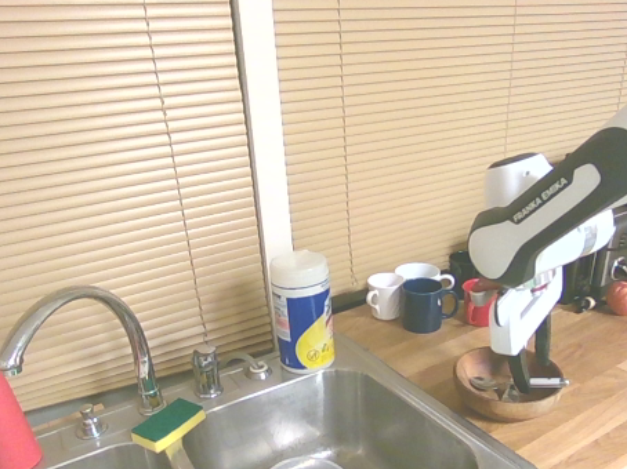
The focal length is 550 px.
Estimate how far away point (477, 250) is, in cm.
65.1
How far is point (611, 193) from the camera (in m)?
0.492
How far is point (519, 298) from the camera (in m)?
0.748
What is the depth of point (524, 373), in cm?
80.5
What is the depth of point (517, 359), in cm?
79.6
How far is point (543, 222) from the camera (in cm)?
56.3
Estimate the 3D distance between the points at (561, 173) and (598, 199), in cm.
4.5
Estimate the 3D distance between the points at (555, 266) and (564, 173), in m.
0.158
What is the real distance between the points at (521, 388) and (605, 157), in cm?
43.6
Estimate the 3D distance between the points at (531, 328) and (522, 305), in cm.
5.0
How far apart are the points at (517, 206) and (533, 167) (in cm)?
13.8
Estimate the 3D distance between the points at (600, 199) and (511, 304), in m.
0.254
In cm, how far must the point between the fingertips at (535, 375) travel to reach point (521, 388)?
5.0
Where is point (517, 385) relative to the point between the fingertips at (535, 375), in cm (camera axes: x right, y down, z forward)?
-4.0, 1.0, -3.2
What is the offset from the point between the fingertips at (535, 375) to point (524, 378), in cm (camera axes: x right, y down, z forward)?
-3.6, -0.3, -4.9
